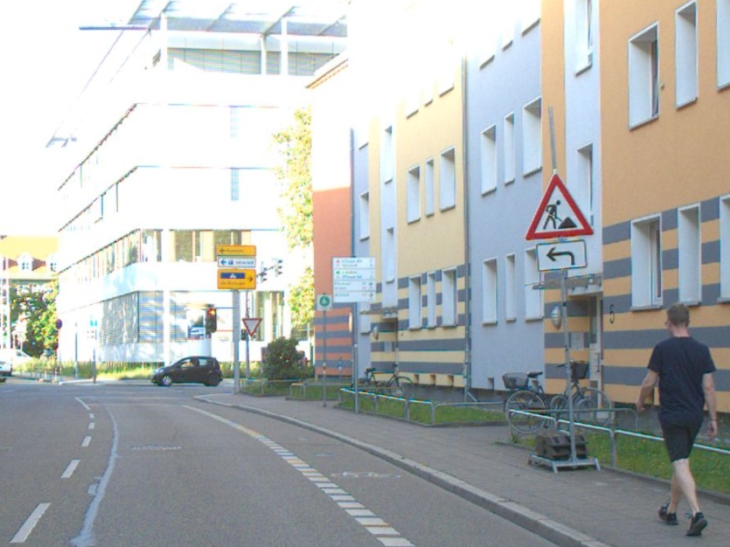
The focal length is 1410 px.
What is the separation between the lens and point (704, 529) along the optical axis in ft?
36.8

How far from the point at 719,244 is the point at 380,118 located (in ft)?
75.9

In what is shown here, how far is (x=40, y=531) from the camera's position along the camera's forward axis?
1155cm

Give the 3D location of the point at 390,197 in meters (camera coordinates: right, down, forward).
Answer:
(0.70, -2.10, 41.37)

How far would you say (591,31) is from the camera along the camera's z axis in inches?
1025

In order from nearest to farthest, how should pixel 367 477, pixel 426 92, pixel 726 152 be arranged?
pixel 367 477, pixel 726 152, pixel 426 92

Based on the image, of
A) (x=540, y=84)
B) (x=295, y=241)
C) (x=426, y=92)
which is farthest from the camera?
(x=295, y=241)

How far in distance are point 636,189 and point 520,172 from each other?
21.9 ft

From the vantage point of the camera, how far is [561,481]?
15.7 m

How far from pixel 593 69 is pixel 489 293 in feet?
26.6

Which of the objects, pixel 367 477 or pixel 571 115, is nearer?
pixel 367 477

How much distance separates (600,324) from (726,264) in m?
6.40

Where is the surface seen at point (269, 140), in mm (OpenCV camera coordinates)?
(-5327, -7044, 78686)

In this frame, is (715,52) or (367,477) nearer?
(367,477)

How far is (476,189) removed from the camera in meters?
33.2

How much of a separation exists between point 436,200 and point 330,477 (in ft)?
65.7

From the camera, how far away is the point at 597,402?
23730mm

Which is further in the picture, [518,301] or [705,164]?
[518,301]

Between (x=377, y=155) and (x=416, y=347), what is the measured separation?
22.2ft

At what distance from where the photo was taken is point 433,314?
122 feet

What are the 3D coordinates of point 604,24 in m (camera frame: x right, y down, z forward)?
(4.01, -3.99, 24.57)

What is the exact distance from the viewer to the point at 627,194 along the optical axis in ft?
77.0

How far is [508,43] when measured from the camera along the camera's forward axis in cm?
3062
